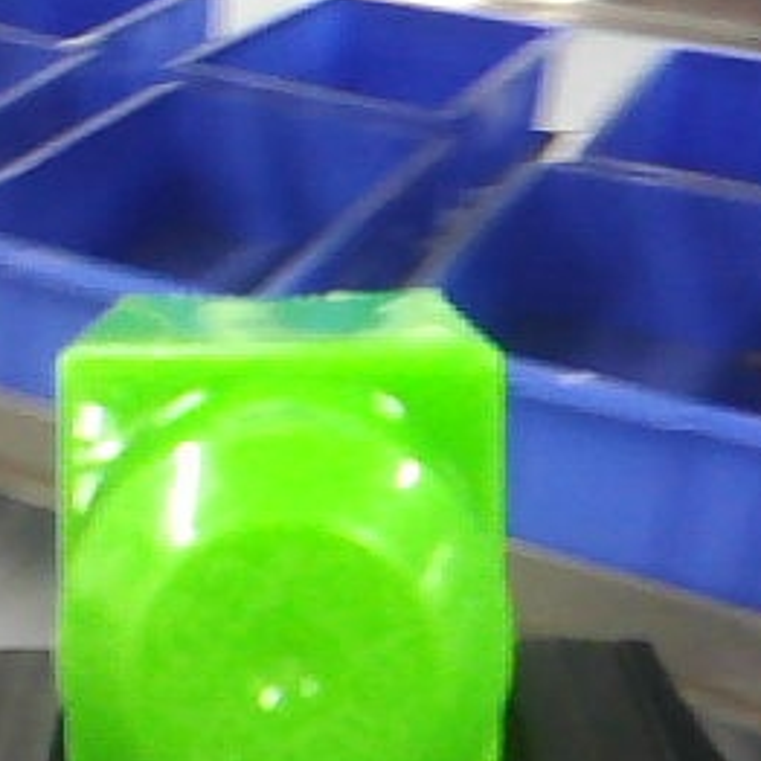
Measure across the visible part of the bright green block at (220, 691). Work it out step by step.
Real size ≈ 3.2 cm
Endpoints: (59, 691), (509, 691)
Size in the image = 509 − 59 = 450 px
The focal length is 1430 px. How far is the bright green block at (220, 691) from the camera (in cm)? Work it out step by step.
Distance from the camera = focal length × real size / size in the image = 1430 × 3.2 / 450 = 10.2 cm
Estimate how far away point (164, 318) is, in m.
0.12
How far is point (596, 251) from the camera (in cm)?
150.5
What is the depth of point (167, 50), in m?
1.87
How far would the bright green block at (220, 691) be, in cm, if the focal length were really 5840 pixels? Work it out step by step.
Distance from the camera = focal length × real size / size in the image = 5840 × 3.2 / 450 = 41.5 cm
